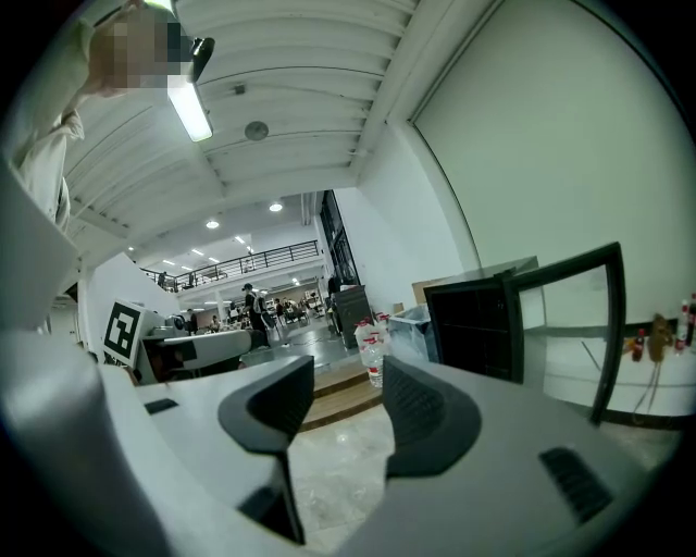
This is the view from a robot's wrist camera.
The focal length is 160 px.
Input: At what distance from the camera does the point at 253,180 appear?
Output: 1.87 metres
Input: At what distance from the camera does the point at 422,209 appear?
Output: 1.33 metres
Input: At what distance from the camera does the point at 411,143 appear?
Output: 1.21 metres
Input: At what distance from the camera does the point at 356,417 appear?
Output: 1.16 metres
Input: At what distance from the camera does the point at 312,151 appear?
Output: 1.79 metres
